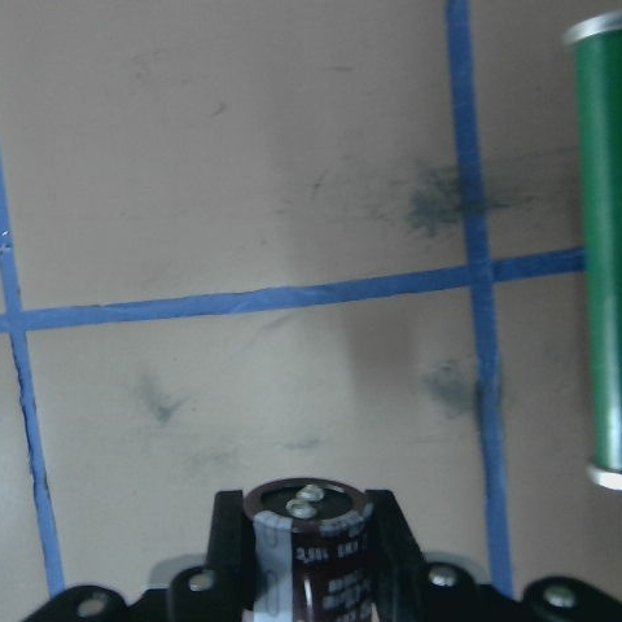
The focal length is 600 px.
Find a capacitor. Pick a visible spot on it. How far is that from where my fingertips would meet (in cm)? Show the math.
Where the fingertips would meet: at (302, 528), depth ≈ 16.0 cm
Capacitor: at (309, 518), depth ≈ 13.8 cm
Forward = object depth − fingertip depth = 13.8 − 16.0 = -2.2 cm
Right of the fingertips ≈ 0.0 cm
Down from the fingertips ≈ -1.0 cm
Total distance = √(forward² + right² + down²) = √((-2.2)² + 0.0² + (-1.0)²) = 2.4 cm
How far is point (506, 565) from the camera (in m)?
0.290
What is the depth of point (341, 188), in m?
0.286
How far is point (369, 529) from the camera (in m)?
0.141
